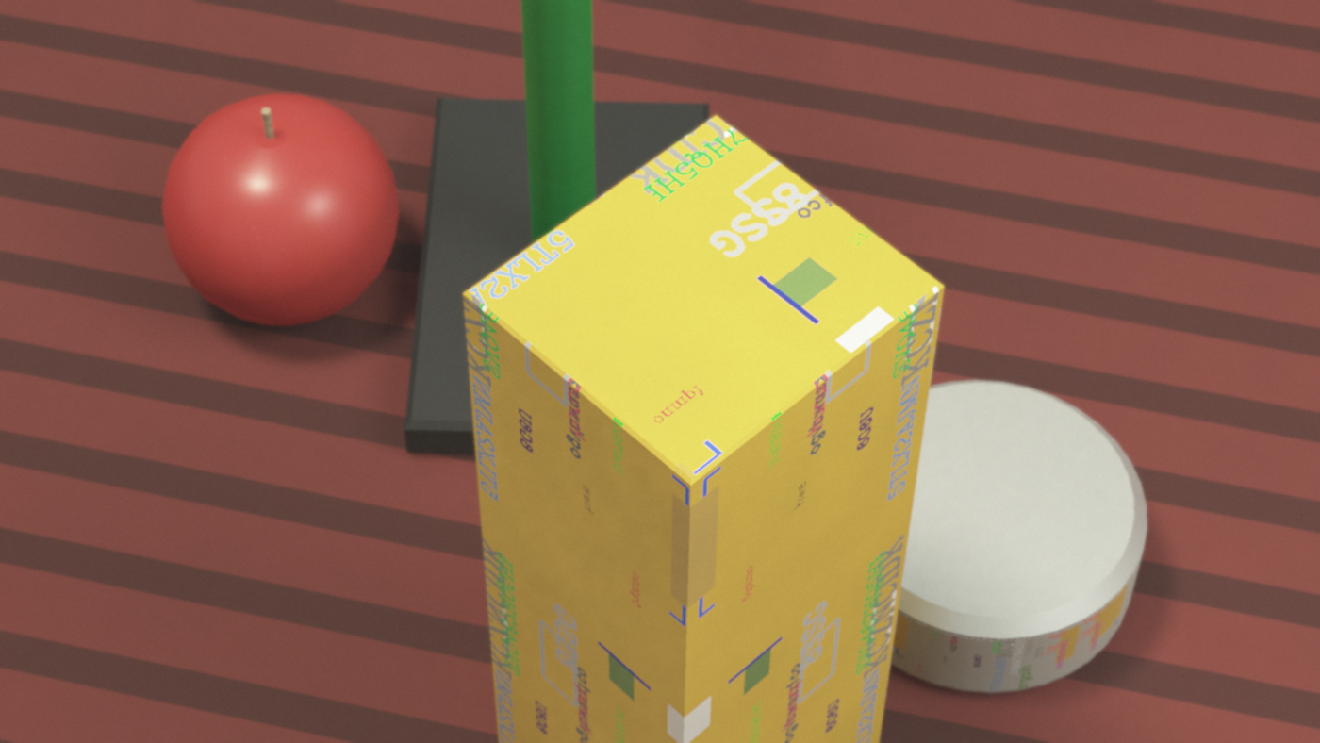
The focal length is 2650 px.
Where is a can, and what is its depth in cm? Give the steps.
Position in the image: (1014, 540)
Opposite edges: (1004, 691), (1047, 394)
Size in pixels = sqrt((1047 - 1004)^2 + (691 - 394)^2) = 300 px
Physical size ≈ 8.4 cm
Distance = focal length * physical size / size in pixels = 2650 * 8.4 / 300 = 74.2 cm
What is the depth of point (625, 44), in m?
0.862
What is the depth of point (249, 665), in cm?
71.6
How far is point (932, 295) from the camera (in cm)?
54.3
